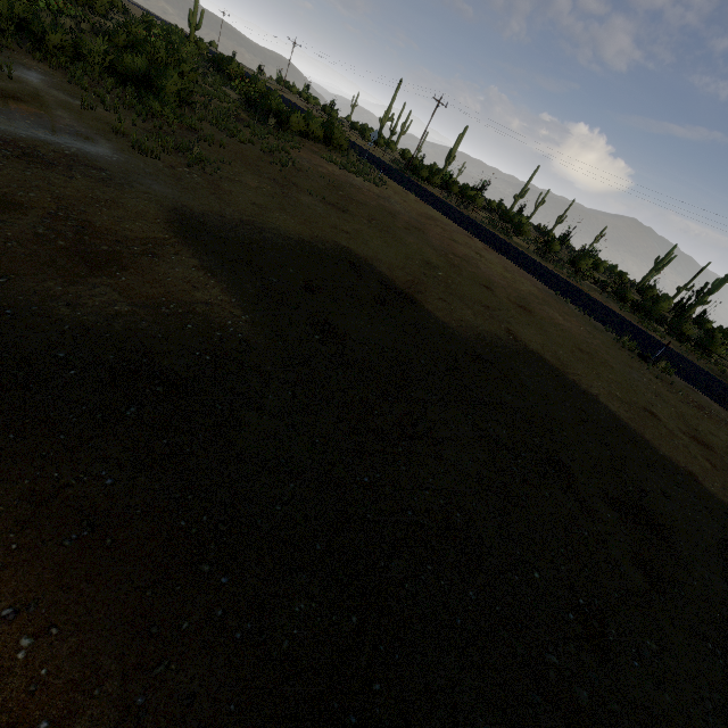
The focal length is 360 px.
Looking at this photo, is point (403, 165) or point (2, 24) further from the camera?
point (403, 165)

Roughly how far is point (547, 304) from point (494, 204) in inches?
2007

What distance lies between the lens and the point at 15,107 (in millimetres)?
9242

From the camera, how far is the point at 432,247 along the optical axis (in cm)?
1672

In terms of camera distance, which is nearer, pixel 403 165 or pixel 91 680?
pixel 91 680

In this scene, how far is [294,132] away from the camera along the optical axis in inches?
963

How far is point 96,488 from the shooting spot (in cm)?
304

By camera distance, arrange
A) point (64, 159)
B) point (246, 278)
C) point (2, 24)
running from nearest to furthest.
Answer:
point (246, 278) < point (64, 159) < point (2, 24)

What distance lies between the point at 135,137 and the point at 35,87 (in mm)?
4197

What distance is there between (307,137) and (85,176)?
73.1ft

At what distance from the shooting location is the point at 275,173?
51.0ft

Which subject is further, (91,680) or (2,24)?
(2,24)

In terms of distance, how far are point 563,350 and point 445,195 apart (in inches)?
1400

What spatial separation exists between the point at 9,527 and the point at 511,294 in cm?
1666

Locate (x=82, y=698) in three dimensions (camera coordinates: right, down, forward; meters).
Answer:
(-1.62, 1.93, 2.10)

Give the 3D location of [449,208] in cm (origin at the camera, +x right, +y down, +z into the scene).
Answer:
(752, -1360, 3188)

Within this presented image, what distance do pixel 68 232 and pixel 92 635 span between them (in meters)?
5.94

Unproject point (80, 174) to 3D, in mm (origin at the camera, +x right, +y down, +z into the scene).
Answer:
(-5881, -3925, 7543)

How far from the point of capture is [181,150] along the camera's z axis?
12.1 m

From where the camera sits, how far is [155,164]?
10.1 metres

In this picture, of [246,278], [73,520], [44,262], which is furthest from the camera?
[246,278]

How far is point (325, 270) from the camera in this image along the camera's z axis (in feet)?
30.5

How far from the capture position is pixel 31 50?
46.6 feet
